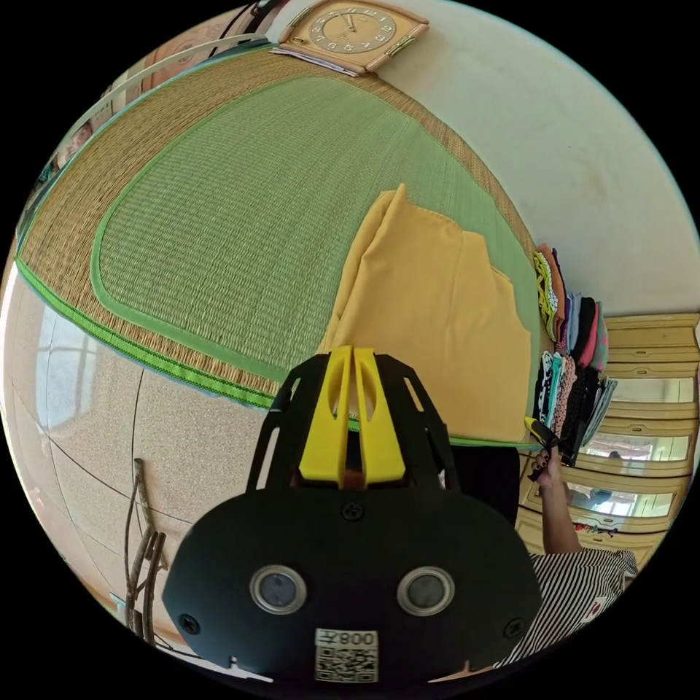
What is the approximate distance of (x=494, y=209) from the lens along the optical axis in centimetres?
53.0

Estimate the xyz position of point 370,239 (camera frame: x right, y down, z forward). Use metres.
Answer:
(0.024, -0.166, 0.267)

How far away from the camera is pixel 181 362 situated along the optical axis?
0.171 metres

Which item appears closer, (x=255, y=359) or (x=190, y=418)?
(x=255, y=359)

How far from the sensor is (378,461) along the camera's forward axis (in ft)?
0.214

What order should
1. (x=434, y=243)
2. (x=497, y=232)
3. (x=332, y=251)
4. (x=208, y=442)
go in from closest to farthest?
(x=332, y=251) < (x=434, y=243) < (x=497, y=232) < (x=208, y=442)

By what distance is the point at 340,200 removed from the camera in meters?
0.262

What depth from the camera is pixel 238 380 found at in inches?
7.88

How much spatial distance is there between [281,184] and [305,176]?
44mm

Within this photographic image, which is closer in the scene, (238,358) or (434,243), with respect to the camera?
(238,358)

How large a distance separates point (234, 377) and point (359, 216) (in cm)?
28.7

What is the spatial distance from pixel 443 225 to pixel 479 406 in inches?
15.75

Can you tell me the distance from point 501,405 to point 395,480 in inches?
22.48

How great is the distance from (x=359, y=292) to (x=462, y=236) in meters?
0.323

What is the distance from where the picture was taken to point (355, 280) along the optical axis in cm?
25.8

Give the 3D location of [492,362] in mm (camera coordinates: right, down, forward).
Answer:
(335, 18, 429)

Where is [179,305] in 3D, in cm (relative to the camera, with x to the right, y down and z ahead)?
(-18.7, -5.3, 16.8)

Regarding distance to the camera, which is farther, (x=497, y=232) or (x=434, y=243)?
(x=497, y=232)

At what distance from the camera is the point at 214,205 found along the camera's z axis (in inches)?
7.01

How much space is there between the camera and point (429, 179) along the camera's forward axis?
1.190ft

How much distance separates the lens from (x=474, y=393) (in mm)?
395

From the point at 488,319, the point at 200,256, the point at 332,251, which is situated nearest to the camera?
the point at 200,256

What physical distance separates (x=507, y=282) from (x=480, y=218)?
0.211 metres
